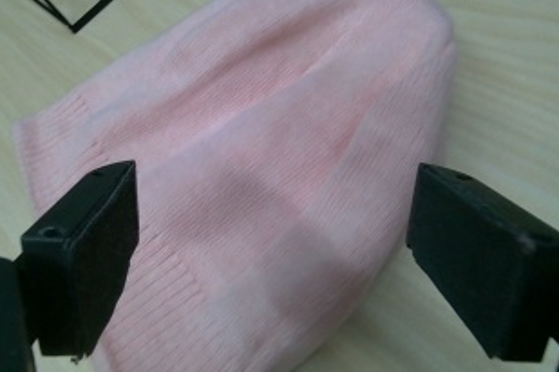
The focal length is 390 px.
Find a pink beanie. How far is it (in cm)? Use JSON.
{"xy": [270, 111], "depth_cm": 17.3}
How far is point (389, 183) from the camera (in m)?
0.142
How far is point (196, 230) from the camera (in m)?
0.165
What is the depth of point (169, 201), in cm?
16.9
